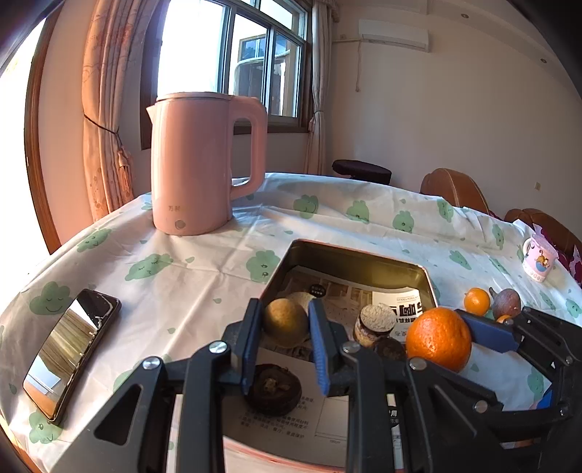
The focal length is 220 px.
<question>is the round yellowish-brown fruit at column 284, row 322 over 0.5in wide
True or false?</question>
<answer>true</answer>
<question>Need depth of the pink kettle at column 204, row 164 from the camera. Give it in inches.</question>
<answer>11.2in</answer>
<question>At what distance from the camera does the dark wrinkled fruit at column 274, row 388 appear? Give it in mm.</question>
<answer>117mm</answer>
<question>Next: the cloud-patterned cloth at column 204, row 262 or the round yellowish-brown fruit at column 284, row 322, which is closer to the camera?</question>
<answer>the round yellowish-brown fruit</answer>
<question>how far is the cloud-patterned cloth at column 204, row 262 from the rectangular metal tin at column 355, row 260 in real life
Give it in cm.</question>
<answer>17.7cm</answer>
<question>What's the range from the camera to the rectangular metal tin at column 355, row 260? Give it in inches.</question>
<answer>9.0in</answer>
